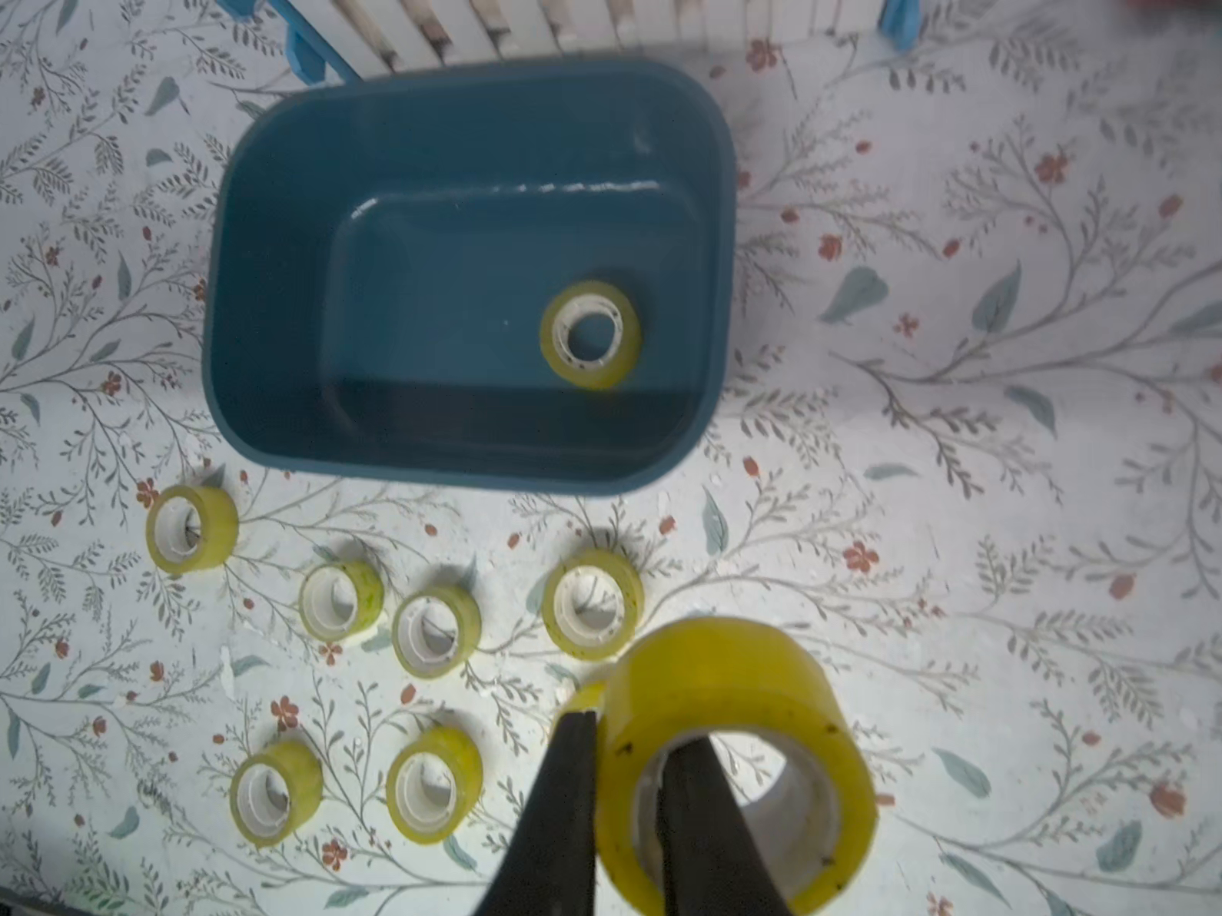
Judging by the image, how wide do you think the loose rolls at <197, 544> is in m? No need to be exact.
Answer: 0.05 meters
